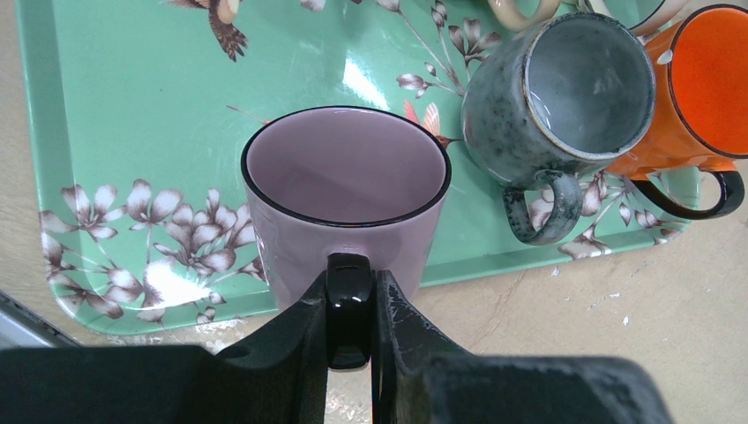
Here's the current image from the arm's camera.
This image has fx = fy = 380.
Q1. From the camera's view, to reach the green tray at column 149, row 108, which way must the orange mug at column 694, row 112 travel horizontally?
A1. left

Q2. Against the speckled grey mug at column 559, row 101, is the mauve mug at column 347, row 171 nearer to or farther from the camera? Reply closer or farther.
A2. closer

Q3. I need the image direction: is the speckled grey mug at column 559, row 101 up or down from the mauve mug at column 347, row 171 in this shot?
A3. up

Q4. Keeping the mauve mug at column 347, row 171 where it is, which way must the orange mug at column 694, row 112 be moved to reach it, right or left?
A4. left

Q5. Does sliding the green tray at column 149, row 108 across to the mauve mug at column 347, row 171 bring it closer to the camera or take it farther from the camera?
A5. closer

